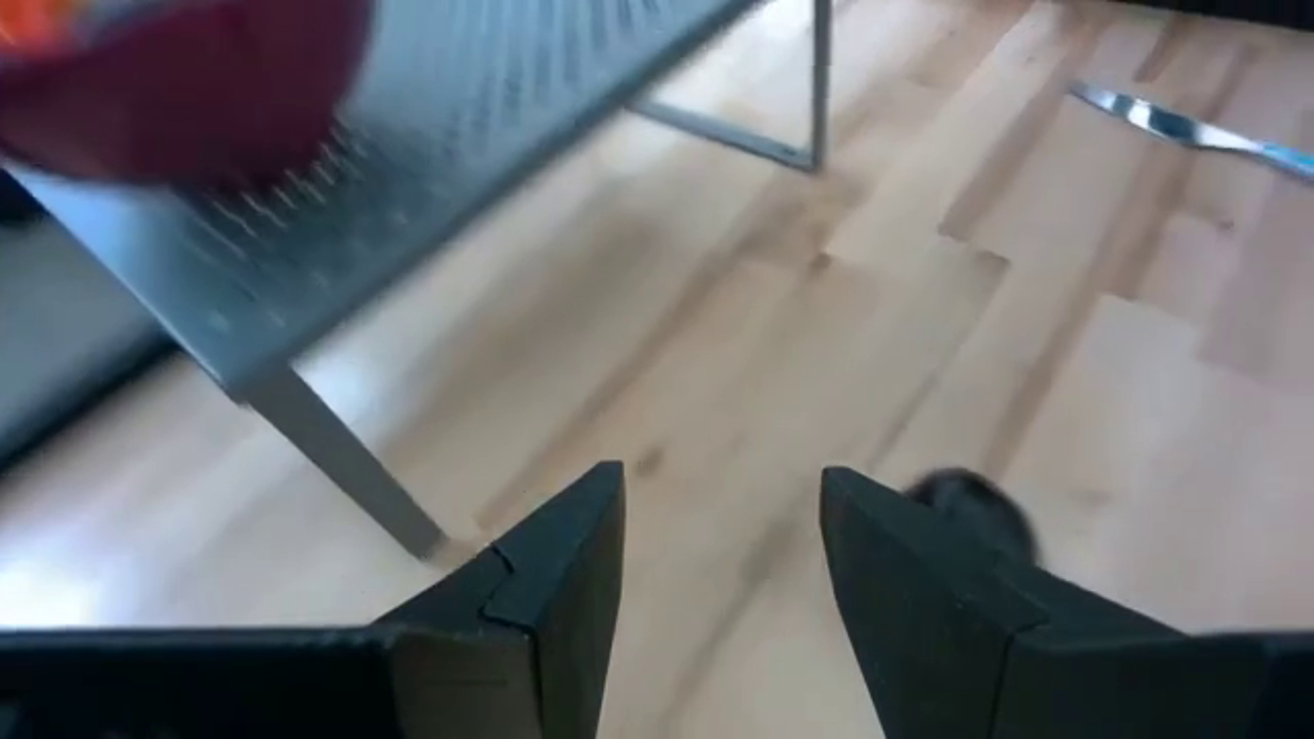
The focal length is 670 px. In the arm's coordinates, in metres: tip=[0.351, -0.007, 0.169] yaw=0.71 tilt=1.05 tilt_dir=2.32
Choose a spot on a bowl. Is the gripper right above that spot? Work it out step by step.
Bowl: pixel (189, 95)
Where the gripper would land: (724, 721)
Error right in the picture ≈ -0.131 m
Error up in the picture ≈ 0.109 m
Picture right, in the arm's axes = (cos(yaw), sin(yaw)) = (cos(0.71), sin(0.71)) = (0.758, 0.652)
Picture up, in the arm's axes = (-sin(yaw), cos(yaw)) = (-0.652, 0.758)
Move = error right × picture right + error up × picture up = -0.131 × (0.758, 0.652) + 0.109 × (-0.652, 0.758) = (-0.170, -0.003) m
New position = tip + move = (0.351, -0.007) + (-0.170, -0.003) = (0.181, -0.010) m
Distance to move = √((-0.170)² + (-0.003)²) = 0.170 m
Lined up (within 0.02 m)? 0.170 ≥ 0.02, so no
